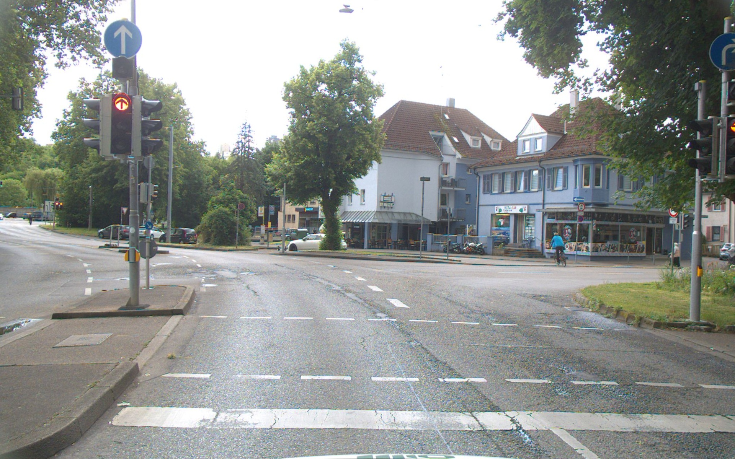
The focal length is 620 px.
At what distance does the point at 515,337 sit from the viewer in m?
9.03

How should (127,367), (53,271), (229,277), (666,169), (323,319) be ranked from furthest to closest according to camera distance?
(53,271) → (229,277) → (666,169) → (323,319) → (127,367)

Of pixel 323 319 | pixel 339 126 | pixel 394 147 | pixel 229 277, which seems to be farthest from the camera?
pixel 394 147

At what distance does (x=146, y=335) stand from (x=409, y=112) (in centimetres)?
5670

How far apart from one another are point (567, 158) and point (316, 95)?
20090 millimetres

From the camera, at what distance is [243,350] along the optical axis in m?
7.51

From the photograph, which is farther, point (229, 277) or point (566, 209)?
point (566, 209)

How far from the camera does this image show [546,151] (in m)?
48.1

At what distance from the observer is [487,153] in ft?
205

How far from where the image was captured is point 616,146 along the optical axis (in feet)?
48.9

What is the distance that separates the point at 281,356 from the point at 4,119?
113ft

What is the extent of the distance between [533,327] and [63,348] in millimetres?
6855

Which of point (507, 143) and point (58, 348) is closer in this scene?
point (58, 348)

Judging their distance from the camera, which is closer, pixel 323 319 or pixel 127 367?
pixel 127 367

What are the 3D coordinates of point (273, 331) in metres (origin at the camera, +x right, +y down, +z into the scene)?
(-1.44, 1.45, 8.89)

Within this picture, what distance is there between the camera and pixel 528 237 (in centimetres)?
4944

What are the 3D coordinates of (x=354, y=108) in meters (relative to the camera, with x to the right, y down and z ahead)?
(-1.12, -6.63, 36.71)

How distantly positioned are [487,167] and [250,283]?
39.4 metres

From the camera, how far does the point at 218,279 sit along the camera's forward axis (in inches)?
688

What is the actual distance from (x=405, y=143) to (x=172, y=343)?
5175cm

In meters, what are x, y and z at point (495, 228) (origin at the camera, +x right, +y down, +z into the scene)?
(10.50, 0.23, 52.92)

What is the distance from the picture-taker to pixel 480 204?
180 ft

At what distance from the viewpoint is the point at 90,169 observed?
2767 inches
